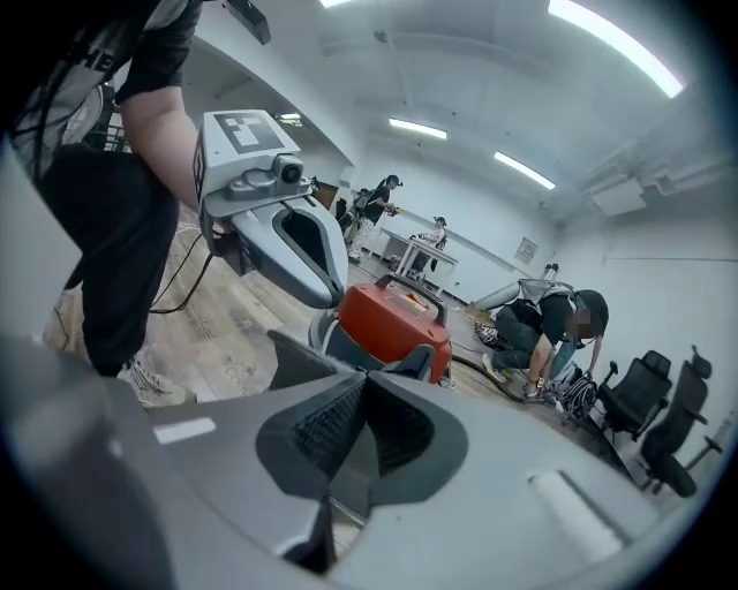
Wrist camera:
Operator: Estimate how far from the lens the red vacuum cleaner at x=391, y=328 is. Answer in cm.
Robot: The camera is 22 cm from the red vacuum cleaner at x=391, y=328.
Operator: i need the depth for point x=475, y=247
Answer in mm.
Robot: About 3980 mm.
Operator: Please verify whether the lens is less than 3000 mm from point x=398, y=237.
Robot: no
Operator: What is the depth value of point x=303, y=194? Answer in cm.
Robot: 16 cm or so.
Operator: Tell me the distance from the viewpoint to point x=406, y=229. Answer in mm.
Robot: Its depth is about 4521 mm.
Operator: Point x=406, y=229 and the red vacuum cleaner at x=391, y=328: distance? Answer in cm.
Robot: Just about 469 cm.
